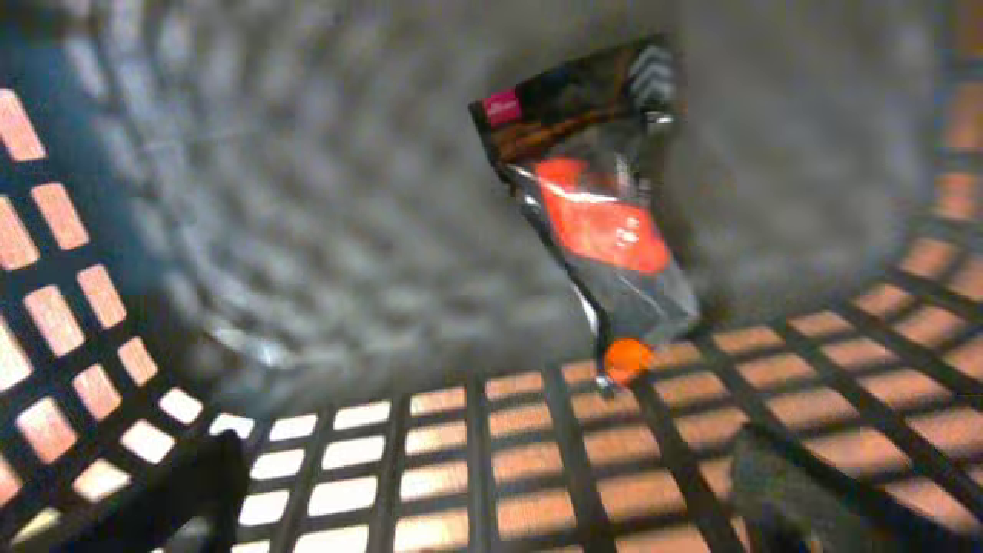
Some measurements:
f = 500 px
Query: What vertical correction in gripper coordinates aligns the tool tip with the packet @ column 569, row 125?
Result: 0.039 m up
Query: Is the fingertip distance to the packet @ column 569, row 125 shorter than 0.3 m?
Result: yes
